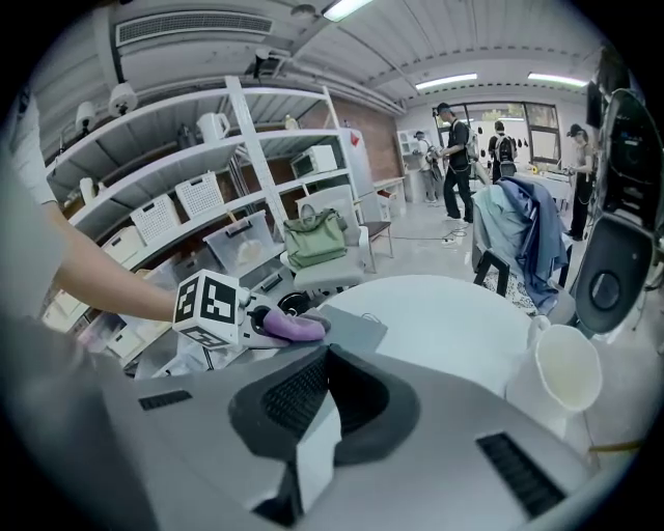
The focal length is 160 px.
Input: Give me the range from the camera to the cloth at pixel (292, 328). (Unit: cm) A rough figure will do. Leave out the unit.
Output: 25
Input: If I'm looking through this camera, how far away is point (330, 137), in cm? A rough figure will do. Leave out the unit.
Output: 138
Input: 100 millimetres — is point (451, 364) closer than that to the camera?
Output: No
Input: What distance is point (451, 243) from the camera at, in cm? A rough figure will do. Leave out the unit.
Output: 164
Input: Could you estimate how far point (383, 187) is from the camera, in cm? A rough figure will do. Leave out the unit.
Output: 235
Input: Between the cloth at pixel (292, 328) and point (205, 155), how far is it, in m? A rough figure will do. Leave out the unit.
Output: 1.23
